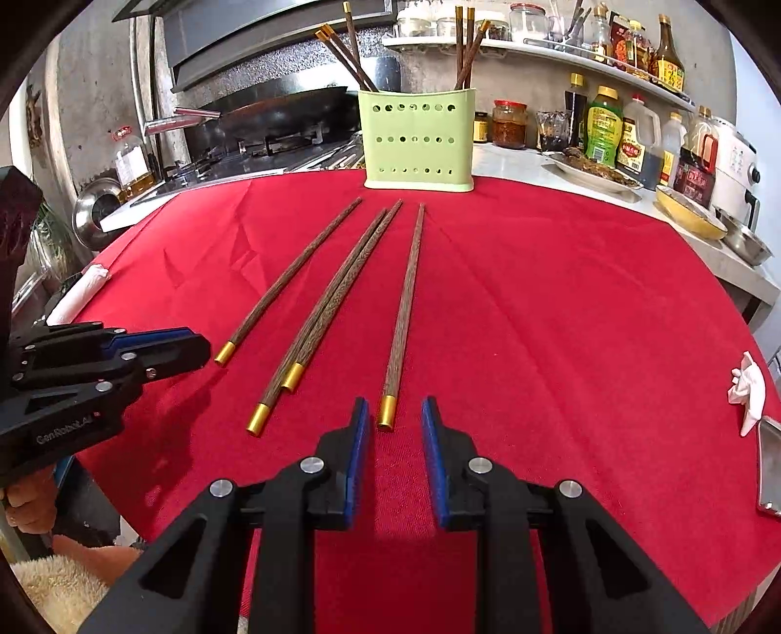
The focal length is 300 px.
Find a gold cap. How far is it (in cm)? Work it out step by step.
Position in the image: (386, 419)
Edges: (385, 431), (388, 395)
Size in pixels = √((388 − 385)² + (431 − 395)²) = 36 px
Real size ≈ 1.6 cm
Distance from the camera = focal length × real size ÷ size in pixels = 300 × 1.6 ÷ 36 = 13.3 cm
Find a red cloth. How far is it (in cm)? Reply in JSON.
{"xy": [570, 333], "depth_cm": 16.4}
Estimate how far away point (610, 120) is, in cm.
45.7
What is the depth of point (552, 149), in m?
0.572
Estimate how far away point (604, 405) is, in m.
0.127
